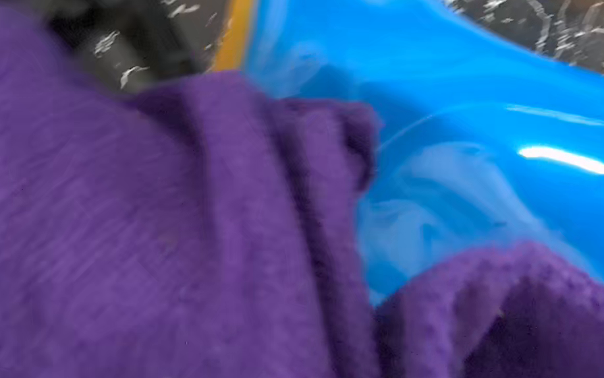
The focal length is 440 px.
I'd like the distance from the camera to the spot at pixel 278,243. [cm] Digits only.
6.2
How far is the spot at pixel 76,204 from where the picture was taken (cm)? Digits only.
5.5
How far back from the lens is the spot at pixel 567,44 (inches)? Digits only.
11.5
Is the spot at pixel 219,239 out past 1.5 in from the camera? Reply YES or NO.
YES
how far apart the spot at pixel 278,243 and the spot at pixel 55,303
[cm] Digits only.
2.8
